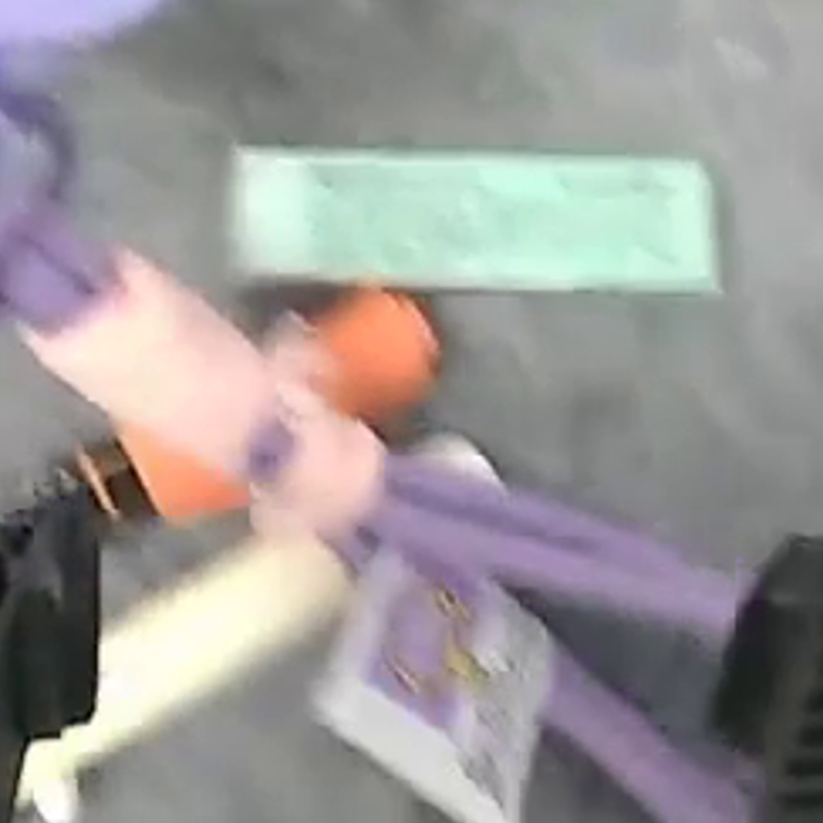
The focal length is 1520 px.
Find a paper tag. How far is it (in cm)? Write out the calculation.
Position in the image: (342, 217)
Edges: (233, 215), (712, 225)
Size in the image = √((712 − 233)² + (225 − 215)²) = 479 px
True size ≈ 6.0 cm
Depth = focal length × true size / size in the image = 1520 × 6.0 / 479 = 19.0 cm
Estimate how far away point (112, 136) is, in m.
0.204
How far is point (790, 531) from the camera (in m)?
0.202
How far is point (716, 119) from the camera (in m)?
0.210
